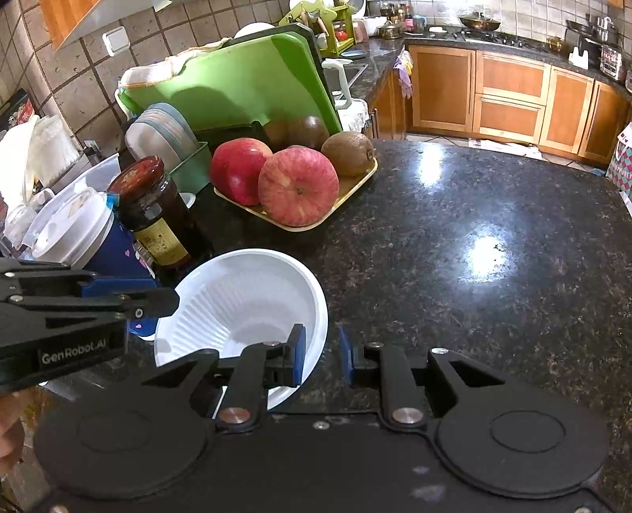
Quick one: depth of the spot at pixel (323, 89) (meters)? 0.382 m.
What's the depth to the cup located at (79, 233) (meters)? 0.159 m.
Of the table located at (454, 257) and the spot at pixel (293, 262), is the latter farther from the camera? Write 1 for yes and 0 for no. 0
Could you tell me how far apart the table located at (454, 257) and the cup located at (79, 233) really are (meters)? 0.321 m.
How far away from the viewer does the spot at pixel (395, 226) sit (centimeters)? 29.9 cm.
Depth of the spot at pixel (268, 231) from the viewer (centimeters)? 33.1 cm.
